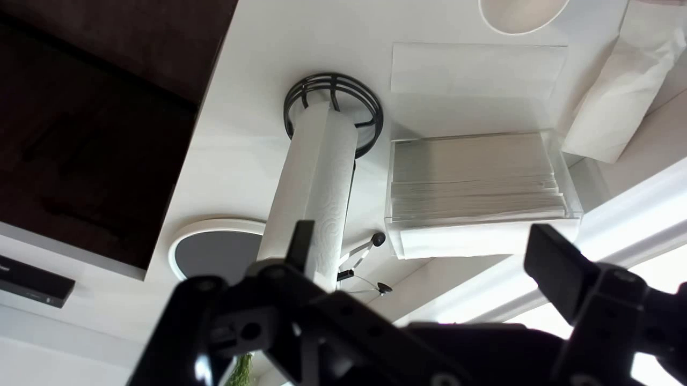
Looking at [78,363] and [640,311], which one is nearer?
[640,311]

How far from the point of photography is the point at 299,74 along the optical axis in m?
0.606

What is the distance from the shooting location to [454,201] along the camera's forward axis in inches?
22.43

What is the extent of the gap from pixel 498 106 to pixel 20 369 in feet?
6.038

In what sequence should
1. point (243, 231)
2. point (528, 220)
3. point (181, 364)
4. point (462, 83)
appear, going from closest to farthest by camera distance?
point (181, 364) < point (528, 220) < point (462, 83) < point (243, 231)

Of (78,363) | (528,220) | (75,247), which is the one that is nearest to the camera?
(528,220)

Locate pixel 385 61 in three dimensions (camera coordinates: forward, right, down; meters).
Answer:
(0.574, 0.057, -0.194)

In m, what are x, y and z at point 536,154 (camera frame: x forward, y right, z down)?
(0.601, 0.289, -0.061)

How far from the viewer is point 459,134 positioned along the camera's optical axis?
2.156 feet

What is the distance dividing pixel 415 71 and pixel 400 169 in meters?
0.152

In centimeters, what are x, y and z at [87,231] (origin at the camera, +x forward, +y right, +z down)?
(123.3, -80.9, 11.5)

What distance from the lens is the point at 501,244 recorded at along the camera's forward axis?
0.566 m

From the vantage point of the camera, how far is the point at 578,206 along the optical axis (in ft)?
1.749

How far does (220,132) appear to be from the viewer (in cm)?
72.1

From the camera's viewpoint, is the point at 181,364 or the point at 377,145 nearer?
the point at 181,364

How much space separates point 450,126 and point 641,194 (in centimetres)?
29.5

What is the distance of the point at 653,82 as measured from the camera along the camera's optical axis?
507mm

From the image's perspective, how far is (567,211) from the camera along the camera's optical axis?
525 mm

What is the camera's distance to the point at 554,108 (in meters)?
0.598

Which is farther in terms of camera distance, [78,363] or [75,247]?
[78,363]

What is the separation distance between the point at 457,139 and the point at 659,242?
1.126 feet

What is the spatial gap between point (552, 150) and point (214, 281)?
626mm

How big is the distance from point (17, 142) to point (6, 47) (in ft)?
1.546
